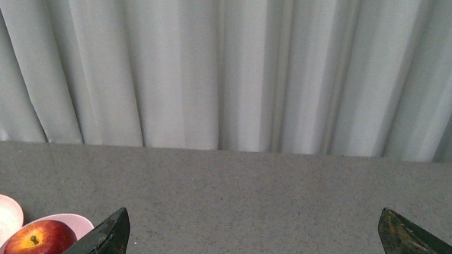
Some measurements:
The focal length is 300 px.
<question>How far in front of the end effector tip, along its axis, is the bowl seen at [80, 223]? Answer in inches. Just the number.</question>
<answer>9.8</answer>
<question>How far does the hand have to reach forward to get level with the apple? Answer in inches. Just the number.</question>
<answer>6.8</answer>
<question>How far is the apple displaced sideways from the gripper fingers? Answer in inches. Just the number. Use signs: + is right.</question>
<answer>-8.9</answer>
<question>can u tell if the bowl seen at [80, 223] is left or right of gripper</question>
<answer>left</answer>
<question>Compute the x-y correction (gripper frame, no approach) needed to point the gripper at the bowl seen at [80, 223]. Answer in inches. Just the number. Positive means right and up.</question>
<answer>[-8.6, -9.8]</answer>
